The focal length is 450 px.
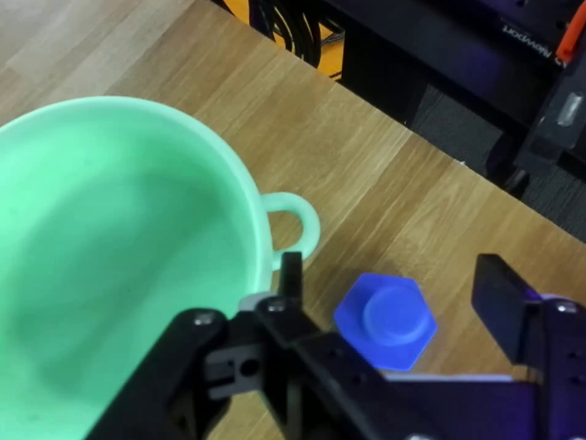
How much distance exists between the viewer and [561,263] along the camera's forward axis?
0.225m

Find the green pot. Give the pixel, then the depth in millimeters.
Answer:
(257,239), 183 millimeters

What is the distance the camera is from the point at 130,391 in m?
0.090

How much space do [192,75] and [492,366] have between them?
22.9 cm

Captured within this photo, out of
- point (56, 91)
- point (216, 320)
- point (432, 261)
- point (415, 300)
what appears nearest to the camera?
point (216, 320)

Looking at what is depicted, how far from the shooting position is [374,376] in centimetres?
8.8

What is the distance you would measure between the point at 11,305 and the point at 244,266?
4.83 inches

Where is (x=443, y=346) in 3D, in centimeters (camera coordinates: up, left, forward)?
(-6.2, -7.3, 21.7)

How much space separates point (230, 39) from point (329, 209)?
0.409 ft

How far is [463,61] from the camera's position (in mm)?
253

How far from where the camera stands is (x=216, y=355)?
110 mm

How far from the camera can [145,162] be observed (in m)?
0.247

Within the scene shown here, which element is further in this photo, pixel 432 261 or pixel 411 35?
pixel 411 35

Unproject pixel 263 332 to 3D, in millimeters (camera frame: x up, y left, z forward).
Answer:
(-29, 7, 115)

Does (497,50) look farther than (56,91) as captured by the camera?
No

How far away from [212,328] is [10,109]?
0.779 ft

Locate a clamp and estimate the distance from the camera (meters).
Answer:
[561, 109], 0.198 meters

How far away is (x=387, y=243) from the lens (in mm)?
234

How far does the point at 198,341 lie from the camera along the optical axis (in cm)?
10.6
